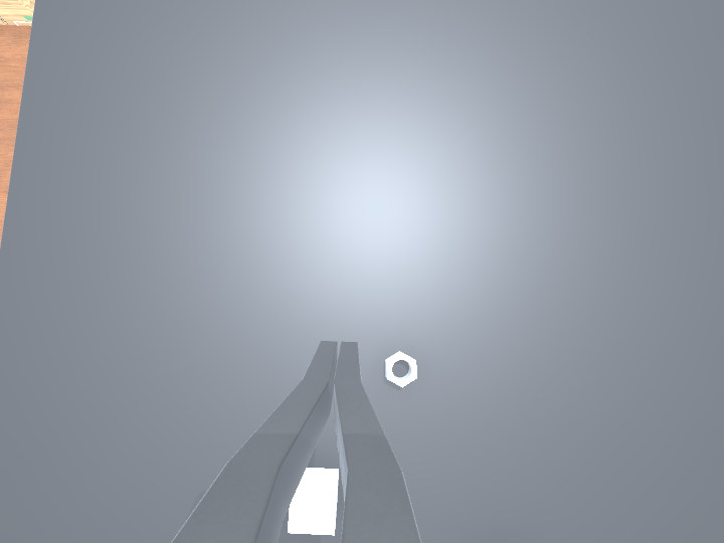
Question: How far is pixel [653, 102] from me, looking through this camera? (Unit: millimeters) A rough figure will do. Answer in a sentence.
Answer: Seen from the camera, pixel [653, 102] lies at a depth of 295 millimeters.

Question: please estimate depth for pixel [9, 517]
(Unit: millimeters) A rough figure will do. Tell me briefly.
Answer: The distance between the lens and pixel [9, 517] is 249 millimeters.

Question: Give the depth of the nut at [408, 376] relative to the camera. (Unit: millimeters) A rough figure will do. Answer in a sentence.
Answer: From the lens, the nut at [408, 376] is about 256 millimeters away.

